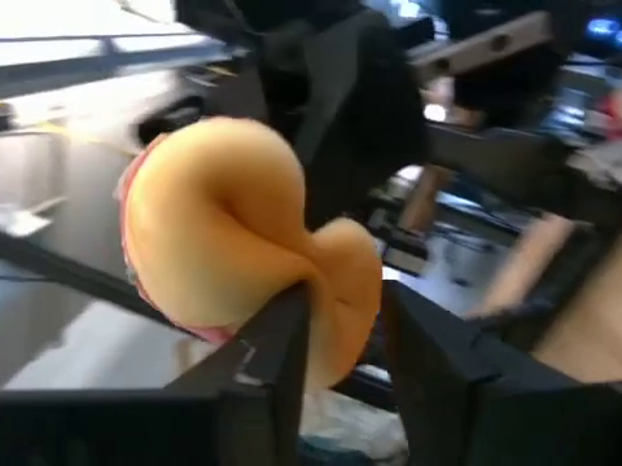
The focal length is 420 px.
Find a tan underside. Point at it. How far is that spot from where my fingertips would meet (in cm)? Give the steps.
Where the fingertips would meet: at (353, 302), depth ≈ 10.9 cm
Tan underside: at (250, 240), depth ≈ 10.1 cm
Forward = object depth - fingertip depth = 10.1 - 10.9 = -0.8 cm
Right of the fingertips ≈ -2.5 cm
Down from the fingertips ≈ -1.6 cm
Straight-line distance = sqrt(forward^2 + right^2 + down^2) = sqrt((-0.8)^2 + (-2.5)^2 + (-1.6)^2) = 3.1 cm
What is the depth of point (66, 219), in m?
3.32
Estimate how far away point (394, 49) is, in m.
0.14
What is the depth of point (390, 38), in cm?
14.2
